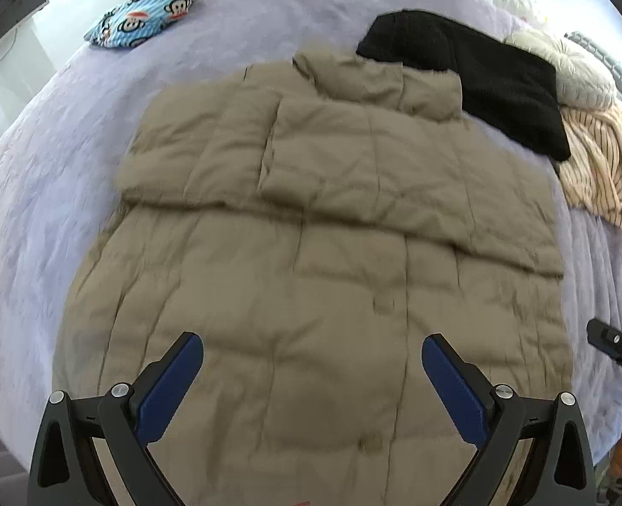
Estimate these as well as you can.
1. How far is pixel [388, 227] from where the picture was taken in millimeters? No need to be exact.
225
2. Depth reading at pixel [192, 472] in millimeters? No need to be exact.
129
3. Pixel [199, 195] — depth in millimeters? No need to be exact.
203
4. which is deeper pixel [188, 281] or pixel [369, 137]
pixel [369, 137]
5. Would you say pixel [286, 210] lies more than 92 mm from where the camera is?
yes
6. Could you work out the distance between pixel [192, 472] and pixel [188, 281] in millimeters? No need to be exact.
153
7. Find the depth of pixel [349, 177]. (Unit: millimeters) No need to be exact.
227
